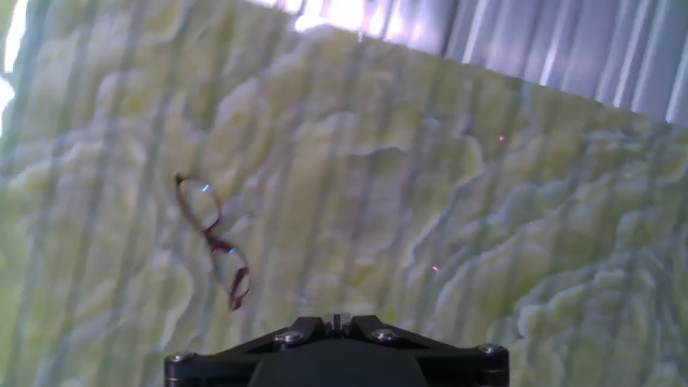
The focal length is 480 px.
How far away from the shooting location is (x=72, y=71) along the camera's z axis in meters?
0.449

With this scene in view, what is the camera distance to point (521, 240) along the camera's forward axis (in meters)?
0.458

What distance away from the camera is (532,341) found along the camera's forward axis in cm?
45.3

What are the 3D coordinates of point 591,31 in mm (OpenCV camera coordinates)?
(236, -152, 472)

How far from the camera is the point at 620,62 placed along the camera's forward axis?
0.471 metres

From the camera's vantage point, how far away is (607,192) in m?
0.463

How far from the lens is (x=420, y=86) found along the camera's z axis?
46.2 centimetres

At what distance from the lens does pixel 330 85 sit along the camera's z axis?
458 mm

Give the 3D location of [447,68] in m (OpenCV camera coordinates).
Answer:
(0.096, -0.115, 0.464)

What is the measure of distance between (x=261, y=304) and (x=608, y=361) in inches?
12.89

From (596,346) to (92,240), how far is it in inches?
18.67

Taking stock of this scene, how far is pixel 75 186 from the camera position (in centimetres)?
44.5

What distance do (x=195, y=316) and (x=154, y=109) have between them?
0.195 m

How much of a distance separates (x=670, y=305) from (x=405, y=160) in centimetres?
28.5

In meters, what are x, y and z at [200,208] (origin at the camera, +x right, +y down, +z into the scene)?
(-0.136, 0.017, 0.449)

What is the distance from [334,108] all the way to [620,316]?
33.2cm

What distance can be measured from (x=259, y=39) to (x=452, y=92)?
0.189 meters

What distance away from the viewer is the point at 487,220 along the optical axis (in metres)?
0.458
